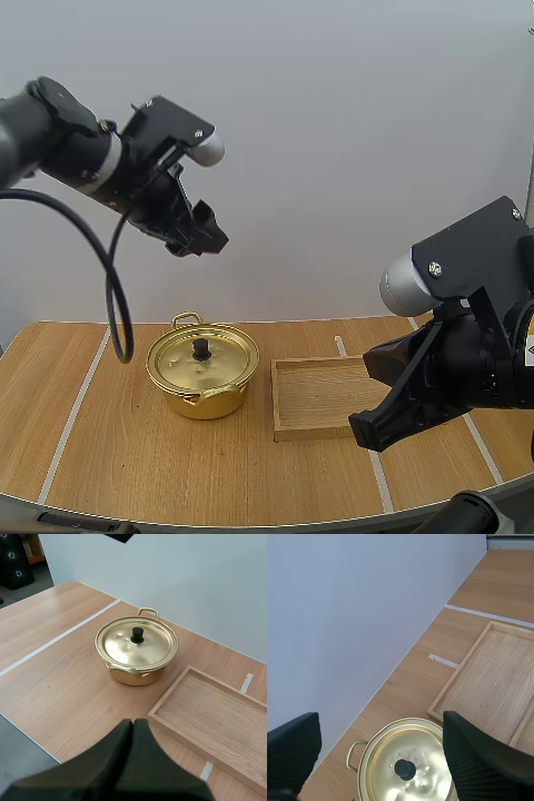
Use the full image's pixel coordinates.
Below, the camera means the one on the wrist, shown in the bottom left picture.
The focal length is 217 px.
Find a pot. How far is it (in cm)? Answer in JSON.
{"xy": [136, 648], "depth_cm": 42.7}
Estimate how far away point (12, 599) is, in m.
1.841
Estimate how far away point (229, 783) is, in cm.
34.0
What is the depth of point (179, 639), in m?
0.577
